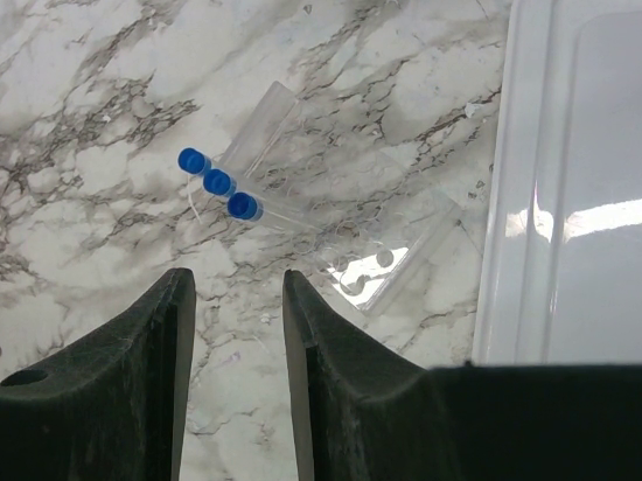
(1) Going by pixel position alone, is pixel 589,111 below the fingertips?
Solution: no
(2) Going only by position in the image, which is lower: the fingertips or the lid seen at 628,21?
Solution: the fingertips
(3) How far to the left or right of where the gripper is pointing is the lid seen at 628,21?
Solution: 0.198 m right
